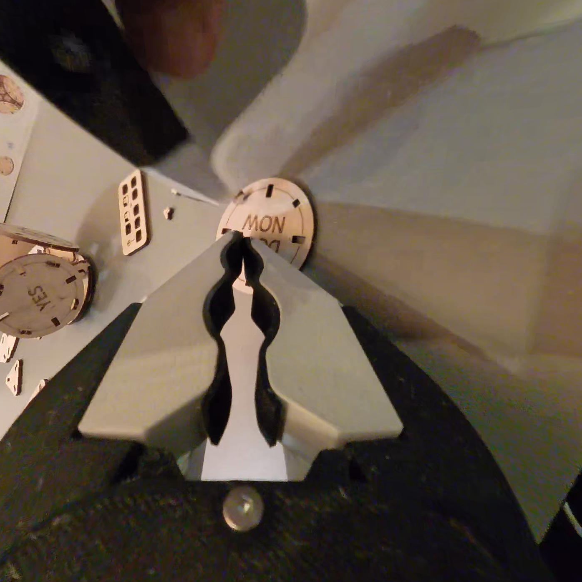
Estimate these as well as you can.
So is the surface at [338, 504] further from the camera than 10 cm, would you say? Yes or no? No.
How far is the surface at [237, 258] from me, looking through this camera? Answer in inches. 5 in.
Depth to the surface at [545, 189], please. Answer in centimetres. 10 cm.
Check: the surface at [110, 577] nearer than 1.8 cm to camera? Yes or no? No.
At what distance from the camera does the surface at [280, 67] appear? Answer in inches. 4 in.
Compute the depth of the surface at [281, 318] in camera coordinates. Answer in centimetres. 9 cm.
